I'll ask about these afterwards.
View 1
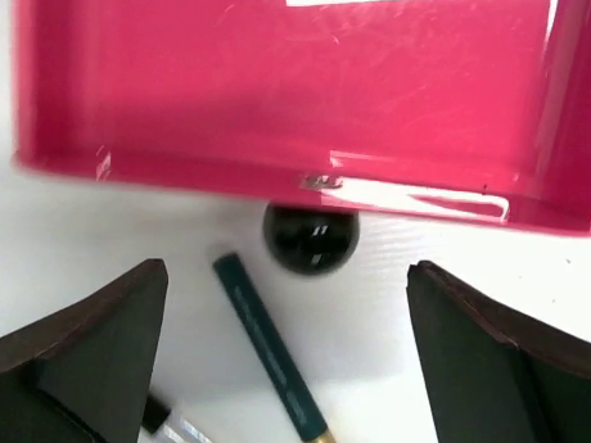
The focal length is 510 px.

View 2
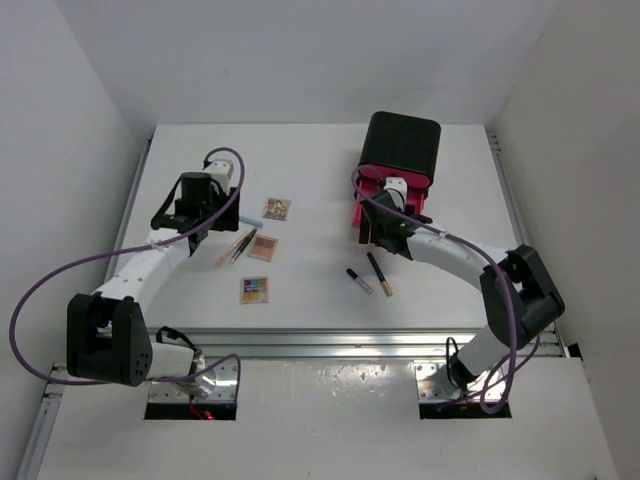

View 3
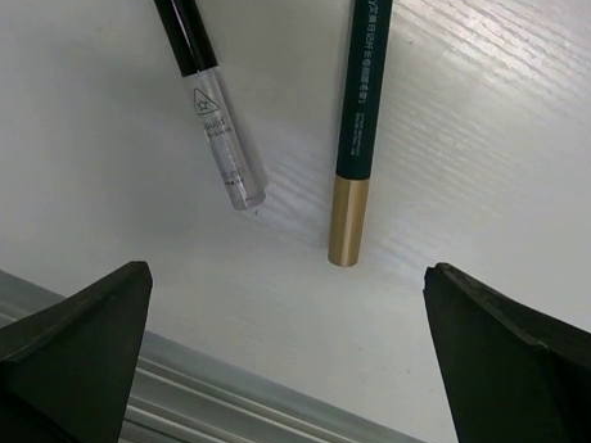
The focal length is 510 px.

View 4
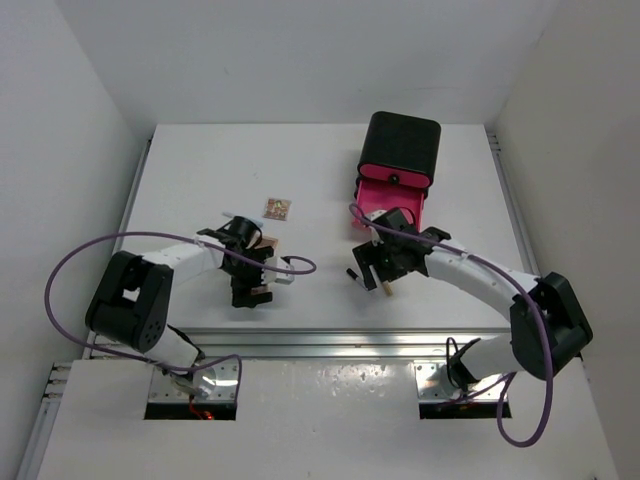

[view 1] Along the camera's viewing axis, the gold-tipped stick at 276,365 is 22.8 cm out.
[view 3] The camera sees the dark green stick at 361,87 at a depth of 17.9 cm.
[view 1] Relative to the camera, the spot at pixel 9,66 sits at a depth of 21.7 cm.
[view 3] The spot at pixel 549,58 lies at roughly 18.1 cm from the camera.
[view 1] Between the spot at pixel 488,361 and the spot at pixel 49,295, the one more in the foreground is the spot at pixel 488,361.
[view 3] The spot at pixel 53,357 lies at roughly 8.9 cm from the camera.
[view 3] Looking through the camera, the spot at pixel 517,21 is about 17.6 cm away.
